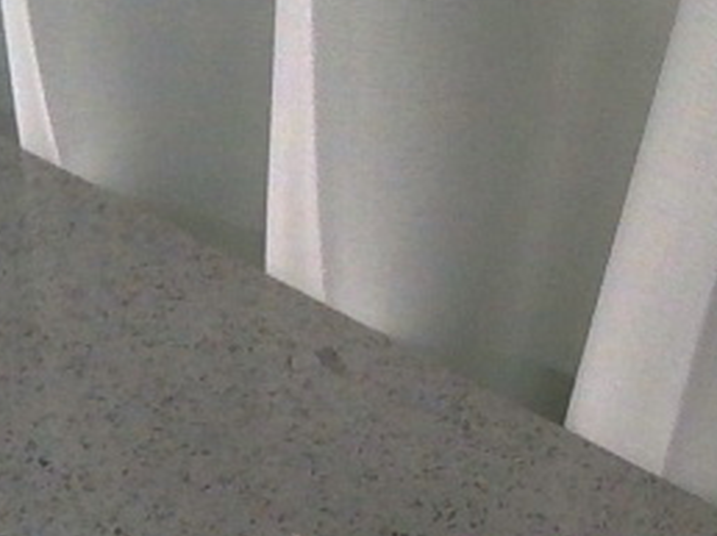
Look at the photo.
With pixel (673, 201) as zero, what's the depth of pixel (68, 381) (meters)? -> 0.074
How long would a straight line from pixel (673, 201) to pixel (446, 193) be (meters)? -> 0.108
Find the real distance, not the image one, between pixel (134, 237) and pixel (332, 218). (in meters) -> 0.101
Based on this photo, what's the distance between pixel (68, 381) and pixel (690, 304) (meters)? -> 0.207
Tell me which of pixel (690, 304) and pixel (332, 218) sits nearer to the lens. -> pixel (690, 304)
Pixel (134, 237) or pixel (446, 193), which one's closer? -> pixel (446, 193)
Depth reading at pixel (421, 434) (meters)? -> 0.368
